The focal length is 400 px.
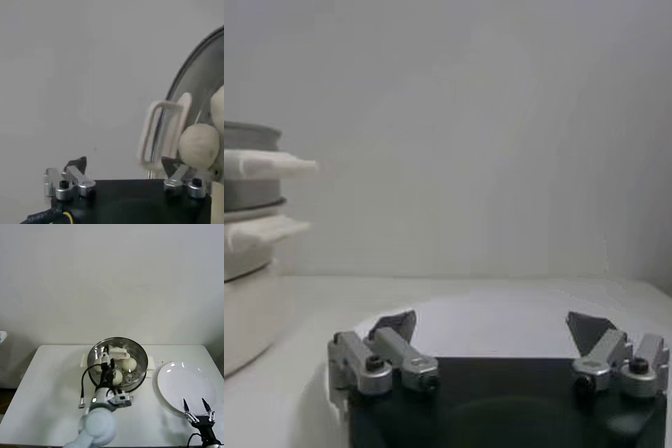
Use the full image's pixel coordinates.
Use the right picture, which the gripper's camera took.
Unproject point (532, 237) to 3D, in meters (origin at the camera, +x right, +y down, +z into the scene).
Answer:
(0.140, 0.023, 0.649)

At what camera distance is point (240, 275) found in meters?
0.351

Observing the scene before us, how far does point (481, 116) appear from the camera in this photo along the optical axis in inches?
24.59

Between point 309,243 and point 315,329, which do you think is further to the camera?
point 309,243

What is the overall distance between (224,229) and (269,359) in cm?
13.7

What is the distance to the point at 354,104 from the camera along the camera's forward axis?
64.5cm

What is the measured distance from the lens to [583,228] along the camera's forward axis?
0.639 m

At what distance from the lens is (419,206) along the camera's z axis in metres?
0.657

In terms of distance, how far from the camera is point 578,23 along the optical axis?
0.589 meters

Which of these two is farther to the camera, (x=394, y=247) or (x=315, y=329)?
(x=394, y=247)

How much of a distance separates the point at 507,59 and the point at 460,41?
3.08 inches

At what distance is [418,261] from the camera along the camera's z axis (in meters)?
0.671

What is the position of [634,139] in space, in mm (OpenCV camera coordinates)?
(295, -133, 608)

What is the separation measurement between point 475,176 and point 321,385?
0.396 m

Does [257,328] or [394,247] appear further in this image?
[394,247]

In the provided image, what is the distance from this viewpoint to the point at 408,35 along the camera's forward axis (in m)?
0.618

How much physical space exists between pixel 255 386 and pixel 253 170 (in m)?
0.177

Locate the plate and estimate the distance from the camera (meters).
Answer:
(507, 317), 0.449 meters
